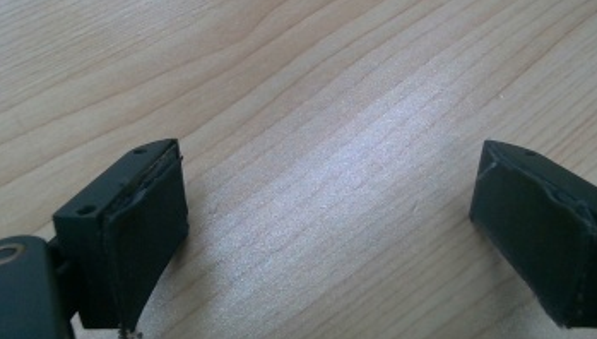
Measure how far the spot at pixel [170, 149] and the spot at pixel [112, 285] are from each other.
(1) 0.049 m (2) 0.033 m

2

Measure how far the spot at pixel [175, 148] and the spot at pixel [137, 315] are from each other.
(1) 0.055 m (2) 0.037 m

2

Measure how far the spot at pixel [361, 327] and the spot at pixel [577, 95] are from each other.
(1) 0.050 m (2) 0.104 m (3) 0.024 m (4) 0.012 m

2

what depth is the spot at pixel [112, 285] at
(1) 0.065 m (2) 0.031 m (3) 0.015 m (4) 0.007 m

1

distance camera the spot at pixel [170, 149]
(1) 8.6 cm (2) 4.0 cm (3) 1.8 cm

1

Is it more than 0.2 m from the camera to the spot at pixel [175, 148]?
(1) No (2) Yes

1

